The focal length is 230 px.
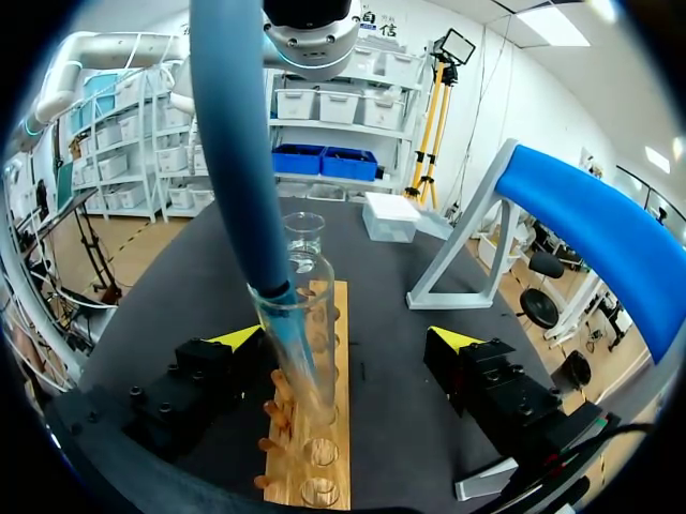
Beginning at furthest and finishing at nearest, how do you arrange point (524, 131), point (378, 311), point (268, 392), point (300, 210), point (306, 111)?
1. point (524, 131)
2. point (306, 111)
3. point (300, 210)
4. point (378, 311)
5. point (268, 392)

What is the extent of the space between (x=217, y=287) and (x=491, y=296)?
454mm

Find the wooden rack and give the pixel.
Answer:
[342, 428]

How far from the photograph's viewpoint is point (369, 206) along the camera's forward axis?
0.50m

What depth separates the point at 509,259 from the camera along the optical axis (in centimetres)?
168.9

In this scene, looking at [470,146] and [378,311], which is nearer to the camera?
[378,311]

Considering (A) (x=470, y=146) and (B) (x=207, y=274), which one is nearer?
(B) (x=207, y=274)

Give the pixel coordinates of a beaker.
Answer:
(302, 238)

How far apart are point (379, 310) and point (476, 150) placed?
2.56m

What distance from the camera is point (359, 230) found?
515 millimetres

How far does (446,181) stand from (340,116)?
145.5cm

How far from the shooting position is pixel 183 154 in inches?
61.46

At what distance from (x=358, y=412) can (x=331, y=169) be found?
5.332 ft

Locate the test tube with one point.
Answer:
[299, 343]

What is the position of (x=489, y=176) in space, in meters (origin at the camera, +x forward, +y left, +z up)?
(0.225, -0.172, 0.090)

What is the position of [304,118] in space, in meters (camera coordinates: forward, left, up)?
(1.434, 0.311, 0.966)

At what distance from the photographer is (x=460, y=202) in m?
2.35

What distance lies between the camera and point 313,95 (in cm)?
131.9

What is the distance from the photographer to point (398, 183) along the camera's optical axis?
5.826 ft

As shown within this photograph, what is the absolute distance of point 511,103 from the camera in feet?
5.58
